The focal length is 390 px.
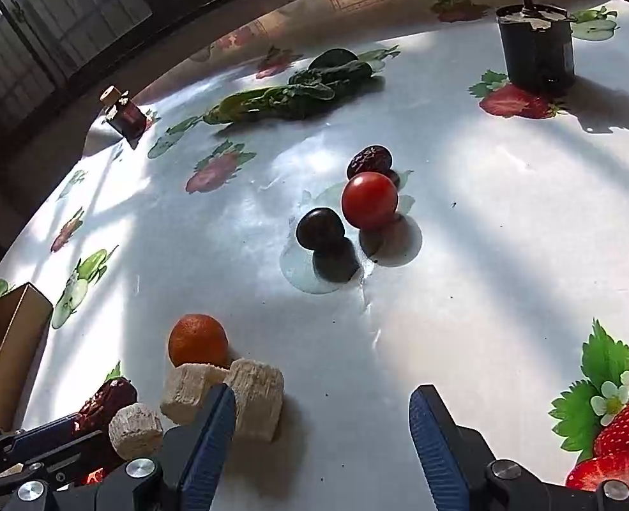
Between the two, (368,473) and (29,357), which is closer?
(368,473)

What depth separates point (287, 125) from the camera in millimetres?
348

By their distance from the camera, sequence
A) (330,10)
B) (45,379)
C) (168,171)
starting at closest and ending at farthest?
(45,379), (168,171), (330,10)

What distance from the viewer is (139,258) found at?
11.84 inches

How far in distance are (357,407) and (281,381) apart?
0.109ft

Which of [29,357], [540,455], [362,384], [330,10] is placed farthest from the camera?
[330,10]

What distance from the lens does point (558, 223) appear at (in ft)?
0.540

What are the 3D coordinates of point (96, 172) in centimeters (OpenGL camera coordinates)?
(-36.1, 14.5, -57.1)

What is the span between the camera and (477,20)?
0.381 m

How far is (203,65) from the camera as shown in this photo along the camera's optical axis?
0.586 m

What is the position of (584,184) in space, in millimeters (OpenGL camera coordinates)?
(144, 41, -172)

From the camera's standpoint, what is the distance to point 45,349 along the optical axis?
28.3cm

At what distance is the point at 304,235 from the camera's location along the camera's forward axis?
0.668 ft

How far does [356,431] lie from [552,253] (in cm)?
11.7

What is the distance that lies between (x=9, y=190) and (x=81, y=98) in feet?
2.534

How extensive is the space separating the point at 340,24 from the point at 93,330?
488 millimetres

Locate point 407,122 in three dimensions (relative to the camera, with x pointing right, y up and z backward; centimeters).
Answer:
(6.8, 10.0, -27.5)

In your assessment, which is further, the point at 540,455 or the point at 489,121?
the point at 489,121

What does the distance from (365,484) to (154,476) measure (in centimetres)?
8.6

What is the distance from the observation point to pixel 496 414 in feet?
0.402

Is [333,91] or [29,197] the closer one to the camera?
[333,91]

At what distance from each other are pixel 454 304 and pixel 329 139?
0.184 m

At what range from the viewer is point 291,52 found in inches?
20.25
